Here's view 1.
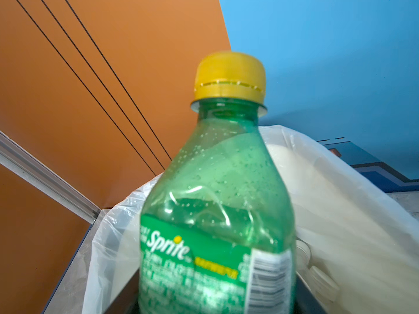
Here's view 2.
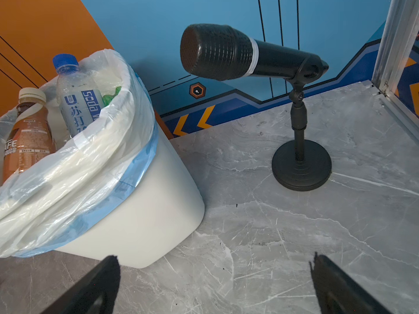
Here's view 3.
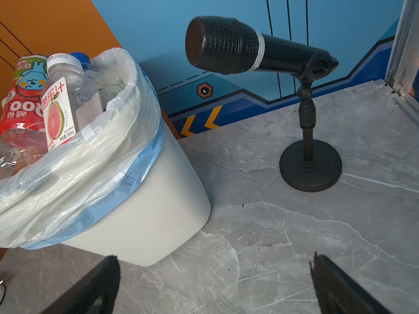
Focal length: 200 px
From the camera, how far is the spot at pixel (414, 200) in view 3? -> 29.8 centimeters
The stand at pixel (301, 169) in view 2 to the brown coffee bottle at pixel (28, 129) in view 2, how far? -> 45.6 centimeters
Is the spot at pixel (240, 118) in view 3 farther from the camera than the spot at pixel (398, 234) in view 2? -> yep
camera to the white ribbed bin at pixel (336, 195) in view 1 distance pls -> 16.9 centimeters
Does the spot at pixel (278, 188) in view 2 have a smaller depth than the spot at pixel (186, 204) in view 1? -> nope
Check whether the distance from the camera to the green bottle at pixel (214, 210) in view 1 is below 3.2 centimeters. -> nope
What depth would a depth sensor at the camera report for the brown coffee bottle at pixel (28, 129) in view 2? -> 28.8 centimeters
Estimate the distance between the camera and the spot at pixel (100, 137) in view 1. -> 46.0 centimeters
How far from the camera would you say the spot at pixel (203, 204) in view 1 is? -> 6.1 centimeters
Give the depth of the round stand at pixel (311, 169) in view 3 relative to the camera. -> 37.3 centimeters
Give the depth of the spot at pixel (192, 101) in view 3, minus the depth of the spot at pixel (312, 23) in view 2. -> 14.1 centimeters
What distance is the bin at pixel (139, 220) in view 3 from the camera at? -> 29.3 centimeters
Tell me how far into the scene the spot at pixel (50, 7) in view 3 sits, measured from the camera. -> 39.4 centimeters
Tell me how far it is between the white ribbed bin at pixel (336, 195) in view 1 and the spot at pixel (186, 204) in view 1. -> 16.0 centimeters
